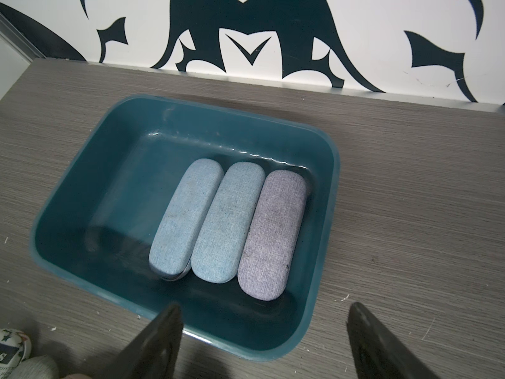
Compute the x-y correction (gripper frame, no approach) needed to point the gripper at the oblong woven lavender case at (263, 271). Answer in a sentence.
Go 0.7 cm left and 9.7 cm down.
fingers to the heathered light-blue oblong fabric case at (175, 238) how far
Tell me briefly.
Close to 21.0 cm.
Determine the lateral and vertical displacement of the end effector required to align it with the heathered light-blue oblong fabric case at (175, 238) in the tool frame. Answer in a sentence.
Shift 11.9 cm left and 8.2 cm down.
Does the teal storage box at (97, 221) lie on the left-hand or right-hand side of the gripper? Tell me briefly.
Should be left.
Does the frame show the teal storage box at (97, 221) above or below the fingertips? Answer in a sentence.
In the frame, the teal storage box at (97, 221) is above the fingertips.
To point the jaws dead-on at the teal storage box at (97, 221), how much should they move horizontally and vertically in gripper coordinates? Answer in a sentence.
Move the gripper 25.7 cm left and 9.2 cm down.
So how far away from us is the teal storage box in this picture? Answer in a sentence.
That's 31.7 cm.
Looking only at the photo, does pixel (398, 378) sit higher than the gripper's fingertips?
No.
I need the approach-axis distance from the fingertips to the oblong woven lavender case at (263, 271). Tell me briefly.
11.6 cm forward.
